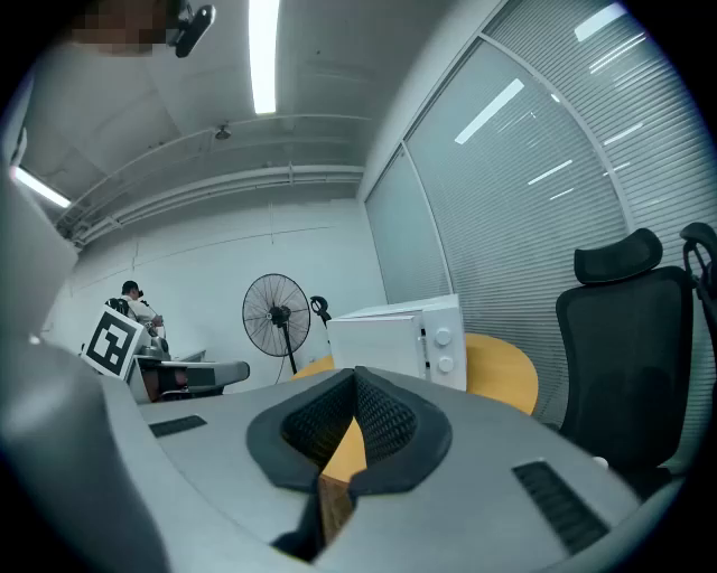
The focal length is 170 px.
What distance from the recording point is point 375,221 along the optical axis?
2075 mm

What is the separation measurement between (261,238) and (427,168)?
82.60 inches

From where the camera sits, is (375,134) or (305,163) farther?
(305,163)

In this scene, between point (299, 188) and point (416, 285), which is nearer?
point (416, 285)

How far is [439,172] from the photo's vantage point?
1.016 m

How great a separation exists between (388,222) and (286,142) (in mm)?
1783

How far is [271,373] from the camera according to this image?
6.137ft

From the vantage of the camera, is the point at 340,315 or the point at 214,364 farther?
the point at 340,315

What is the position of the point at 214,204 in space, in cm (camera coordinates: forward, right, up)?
(193.2, -207.6, 116.8)

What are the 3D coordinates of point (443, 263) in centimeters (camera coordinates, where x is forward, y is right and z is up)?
(117.6, 65.8, 14.7)

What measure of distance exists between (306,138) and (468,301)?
272.3 cm

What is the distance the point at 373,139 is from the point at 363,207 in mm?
916

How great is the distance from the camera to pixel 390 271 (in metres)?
1.955

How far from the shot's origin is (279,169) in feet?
5.620

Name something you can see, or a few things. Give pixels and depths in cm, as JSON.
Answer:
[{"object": "microwave", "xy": [404, 337], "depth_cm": 38.3}]

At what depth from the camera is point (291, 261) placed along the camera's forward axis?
2148 millimetres

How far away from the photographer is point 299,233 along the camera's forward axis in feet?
7.325

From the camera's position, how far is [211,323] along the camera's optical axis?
5.753 ft
